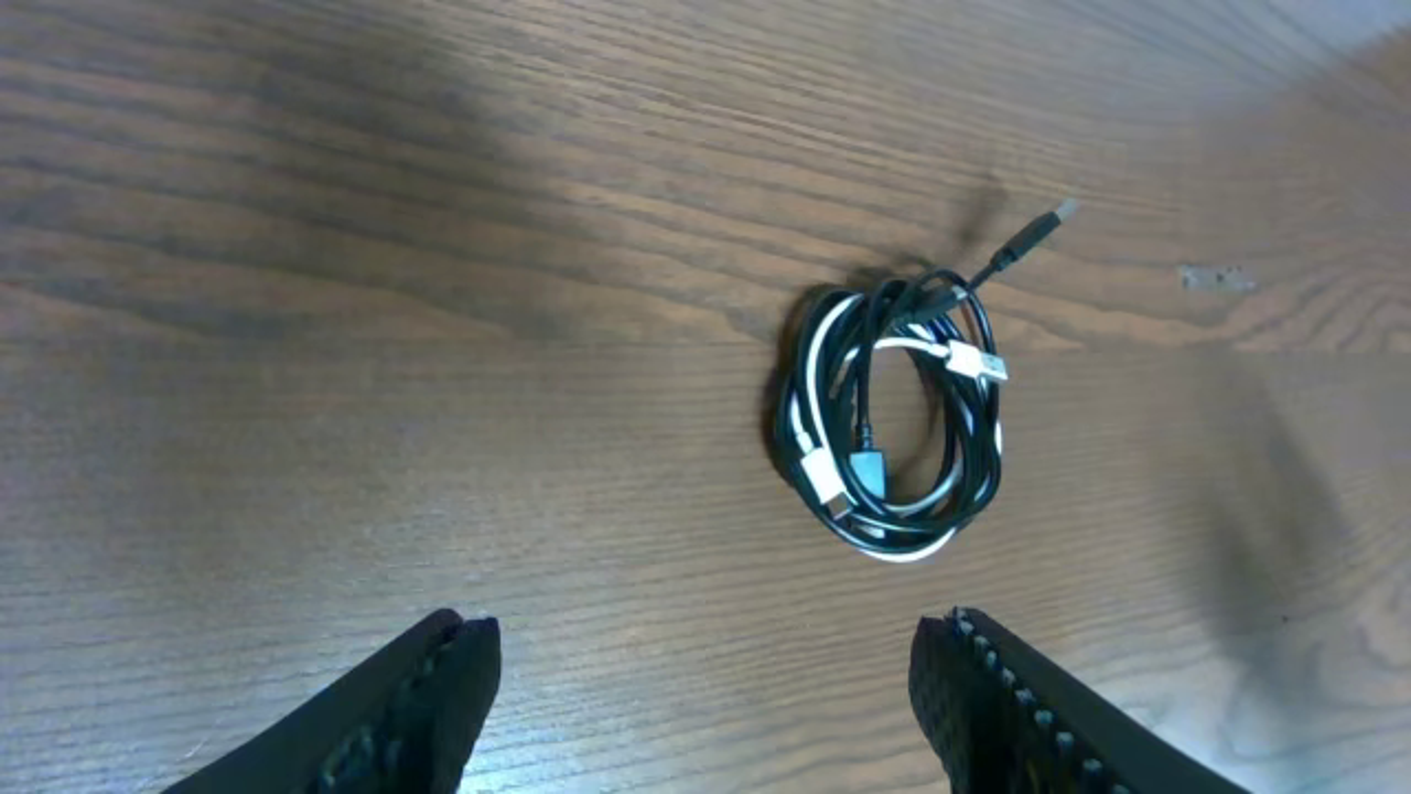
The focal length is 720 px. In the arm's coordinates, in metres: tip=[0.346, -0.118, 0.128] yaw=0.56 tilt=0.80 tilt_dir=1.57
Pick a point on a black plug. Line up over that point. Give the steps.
Black plug: pixel (1037, 228)
Spot straight below the gripper: (485, 589)
Offset right in the picture ≈ 0.209 m
Offset up in the picture ≈ 0.147 m
Picture right, in the arm's axes = (cos(yaw), sin(yaw)) = (cos(0.56), sin(0.56)) = (0.847, 0.531)
Picture up, in the arm's axes = (-sin(yaw), cos(yaw)) = (-0.531, 0.847)
Move = offset right · picture right + offset up · picture up = 0.209 · (0.847, 0.531) + 0.147 · (-0.531, 0.847) = (0.099, 0.235) m
New position = tip + move = (0.346, -0.118) + (0.099, 0.235) = (0.445, 0.117) m
Distance to move = √(0.099² + 0.235²) = 0.255 m
Lined up before the move (within 0.02 m)? 0.255 ≥ 0.02, so no
